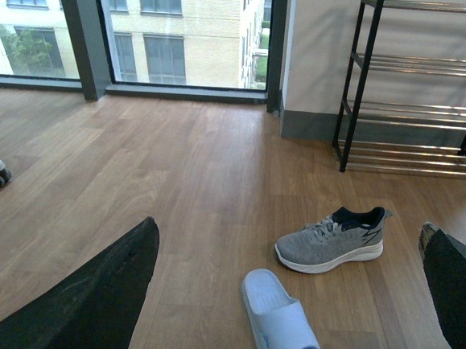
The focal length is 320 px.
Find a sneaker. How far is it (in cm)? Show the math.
Location: (348, 236)
Opposite edges: (277, 254), (383, 226)
Apparent size = √((383 - 277)² + (254 - 226)²) = 110 px
Physical size ≈ 23.3 cm
Distance from the camera = focal length · physical size / apparent size = 320 · 23.3 / 110 = 67.8 cm
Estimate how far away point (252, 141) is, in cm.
124.1
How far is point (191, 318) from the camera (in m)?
0.60
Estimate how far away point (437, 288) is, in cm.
9.0
